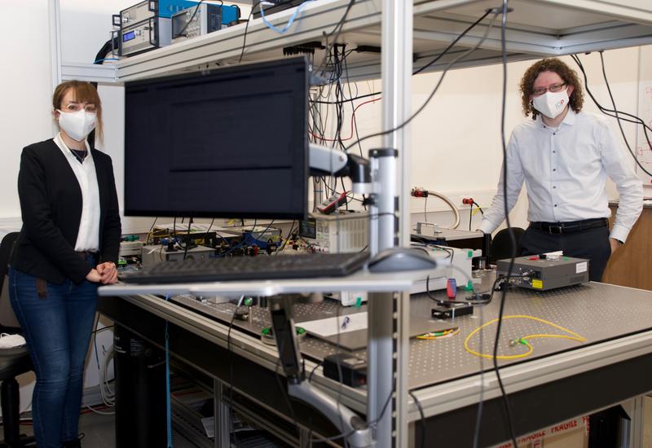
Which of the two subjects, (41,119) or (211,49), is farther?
(41,119)

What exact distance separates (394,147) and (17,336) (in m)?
2.07

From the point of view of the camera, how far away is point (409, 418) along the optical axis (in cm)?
123

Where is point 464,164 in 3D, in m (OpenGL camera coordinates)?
(1.07, 0.46, -4.84)

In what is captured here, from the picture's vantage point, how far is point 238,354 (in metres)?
1.75

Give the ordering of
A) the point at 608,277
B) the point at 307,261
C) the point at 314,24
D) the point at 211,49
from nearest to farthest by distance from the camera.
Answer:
the point at 307,261 → the point at 314,24 → the point at 211,49 → the point at 608,277

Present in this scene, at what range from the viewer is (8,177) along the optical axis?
3.07m

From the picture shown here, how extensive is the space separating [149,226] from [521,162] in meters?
2.00

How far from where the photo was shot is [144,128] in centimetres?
140

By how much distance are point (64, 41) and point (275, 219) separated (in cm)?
254

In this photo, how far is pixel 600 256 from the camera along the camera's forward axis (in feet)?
8.84

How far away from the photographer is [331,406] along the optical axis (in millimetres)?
1256

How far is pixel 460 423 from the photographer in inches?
53.2

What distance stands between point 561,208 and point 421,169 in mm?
1937

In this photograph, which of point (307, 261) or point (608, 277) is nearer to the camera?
point (307, 261)

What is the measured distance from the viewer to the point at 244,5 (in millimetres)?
3721

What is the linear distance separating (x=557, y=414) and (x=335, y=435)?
55 centimetres

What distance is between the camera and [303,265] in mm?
979

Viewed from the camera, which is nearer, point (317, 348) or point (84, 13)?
point (317, 348)

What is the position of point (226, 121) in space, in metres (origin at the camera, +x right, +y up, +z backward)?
(-0.20, 0.21, -1.26)

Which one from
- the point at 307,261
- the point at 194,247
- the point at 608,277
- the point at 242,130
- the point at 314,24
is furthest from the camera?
the point at 608,277

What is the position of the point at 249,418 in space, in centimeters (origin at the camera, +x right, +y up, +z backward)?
(-26, -65, -210)

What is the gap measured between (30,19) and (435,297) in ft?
7.98
